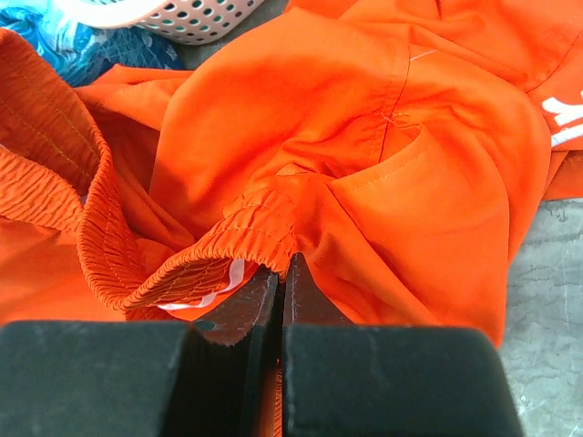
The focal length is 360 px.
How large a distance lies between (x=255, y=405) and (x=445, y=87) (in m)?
0.166

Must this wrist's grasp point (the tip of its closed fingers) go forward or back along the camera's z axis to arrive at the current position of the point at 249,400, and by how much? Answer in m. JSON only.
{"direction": "back", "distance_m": 0.088}

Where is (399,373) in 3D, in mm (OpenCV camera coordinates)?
(9, 14, 31)

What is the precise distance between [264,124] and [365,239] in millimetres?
83

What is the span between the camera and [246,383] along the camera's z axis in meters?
0.056

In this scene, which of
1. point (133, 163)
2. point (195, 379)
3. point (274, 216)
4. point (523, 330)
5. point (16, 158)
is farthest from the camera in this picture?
point (133, 163)

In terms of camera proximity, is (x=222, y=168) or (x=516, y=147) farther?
(x=222, y=168)

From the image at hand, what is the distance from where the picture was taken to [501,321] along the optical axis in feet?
0.602

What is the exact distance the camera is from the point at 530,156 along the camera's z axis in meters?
0.173

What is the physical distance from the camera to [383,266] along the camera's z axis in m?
0.180

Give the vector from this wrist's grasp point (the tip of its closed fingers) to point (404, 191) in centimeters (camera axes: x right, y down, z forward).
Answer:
(5.8, -3.1, 2.9)

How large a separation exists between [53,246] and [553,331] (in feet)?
0.924

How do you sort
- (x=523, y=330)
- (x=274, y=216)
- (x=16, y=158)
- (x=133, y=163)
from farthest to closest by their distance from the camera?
(x=133, y=163) > (x=523, y=330) > (x=16, y=158) > (x=274, y=216)

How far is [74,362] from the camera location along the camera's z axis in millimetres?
32

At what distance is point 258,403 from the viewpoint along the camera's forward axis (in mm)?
65

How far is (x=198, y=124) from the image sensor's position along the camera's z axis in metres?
0.193

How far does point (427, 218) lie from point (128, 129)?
0.588ft

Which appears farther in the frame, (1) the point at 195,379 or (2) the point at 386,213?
(2) the point at 386,213

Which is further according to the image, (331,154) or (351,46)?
(331,154)

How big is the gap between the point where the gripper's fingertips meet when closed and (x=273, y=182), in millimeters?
43

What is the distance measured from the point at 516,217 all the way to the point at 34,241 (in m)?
0.258

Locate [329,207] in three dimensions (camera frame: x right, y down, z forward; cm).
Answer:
(1.6, -0.5, 18.5)

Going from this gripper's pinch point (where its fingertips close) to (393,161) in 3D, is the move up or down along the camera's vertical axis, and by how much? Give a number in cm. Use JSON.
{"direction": "up", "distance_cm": 4.6}

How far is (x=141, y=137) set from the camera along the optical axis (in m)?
0.218

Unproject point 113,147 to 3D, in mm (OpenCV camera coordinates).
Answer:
(-112, -41, 214)

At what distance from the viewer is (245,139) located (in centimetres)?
20.0

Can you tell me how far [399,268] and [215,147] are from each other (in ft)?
0.391
